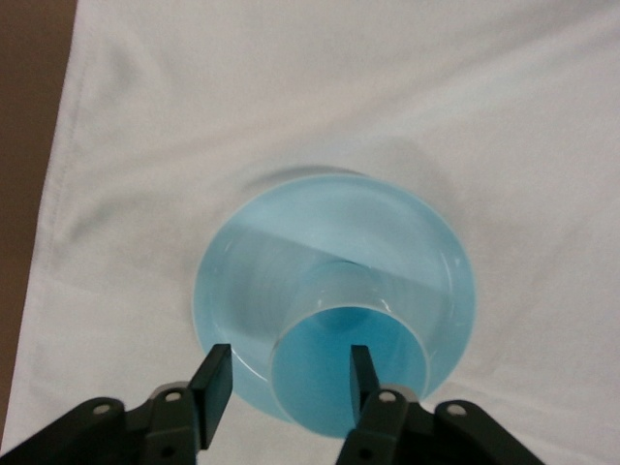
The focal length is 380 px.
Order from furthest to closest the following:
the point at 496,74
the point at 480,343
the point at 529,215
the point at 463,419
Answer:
1. the point at 480,343
2. the point at 529,215
3. the point at 496,74
4. the point at 463,419

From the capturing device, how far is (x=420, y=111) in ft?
0.741

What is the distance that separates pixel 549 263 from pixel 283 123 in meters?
0.202

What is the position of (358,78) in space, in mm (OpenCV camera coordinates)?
(27, -93, 221)

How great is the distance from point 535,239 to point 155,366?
0.285m

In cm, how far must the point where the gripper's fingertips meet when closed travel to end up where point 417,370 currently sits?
7.2

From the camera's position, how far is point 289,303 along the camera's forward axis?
0.259 m

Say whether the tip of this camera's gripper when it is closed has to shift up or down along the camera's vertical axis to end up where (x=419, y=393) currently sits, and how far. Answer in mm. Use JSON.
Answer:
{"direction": "down", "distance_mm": 19}

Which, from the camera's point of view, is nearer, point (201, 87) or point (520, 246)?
point (201, 87)

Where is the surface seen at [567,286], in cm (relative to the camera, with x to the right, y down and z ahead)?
(17.7, 3.5, 26.0)

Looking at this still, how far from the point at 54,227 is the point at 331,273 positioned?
186 mm

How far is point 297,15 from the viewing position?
21.1 centimetres

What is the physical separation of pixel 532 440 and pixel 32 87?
1.425ft

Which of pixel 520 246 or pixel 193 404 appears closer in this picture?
pixel 193 404

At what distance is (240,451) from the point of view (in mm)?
304

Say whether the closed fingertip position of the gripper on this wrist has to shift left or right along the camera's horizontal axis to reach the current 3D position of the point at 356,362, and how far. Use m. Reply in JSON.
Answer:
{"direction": "right", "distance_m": 0.027}

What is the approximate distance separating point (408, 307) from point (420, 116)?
12.6 cm

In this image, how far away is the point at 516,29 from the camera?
0.698ft

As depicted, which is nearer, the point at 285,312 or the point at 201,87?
the point at 201,87

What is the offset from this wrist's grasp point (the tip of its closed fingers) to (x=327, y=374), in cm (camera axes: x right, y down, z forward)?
(1.9, 2.1, 6.2)

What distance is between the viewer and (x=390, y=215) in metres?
0.242

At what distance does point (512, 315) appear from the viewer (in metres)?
0.267

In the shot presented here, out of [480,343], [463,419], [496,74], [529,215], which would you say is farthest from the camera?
[480,343]

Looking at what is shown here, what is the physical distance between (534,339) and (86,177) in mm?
328

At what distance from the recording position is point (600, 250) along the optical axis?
25.2cm

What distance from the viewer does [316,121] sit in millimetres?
228

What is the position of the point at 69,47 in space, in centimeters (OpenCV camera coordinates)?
(-14.2, -11.0, 21.6)
